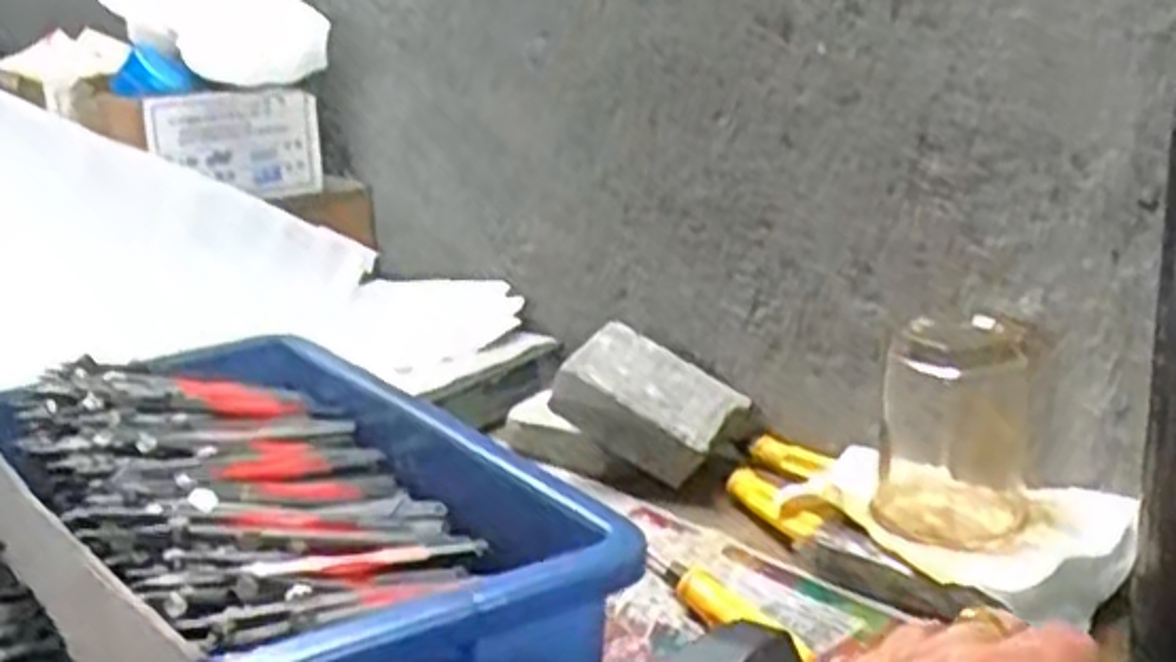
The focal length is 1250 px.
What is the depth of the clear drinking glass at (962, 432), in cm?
49.6
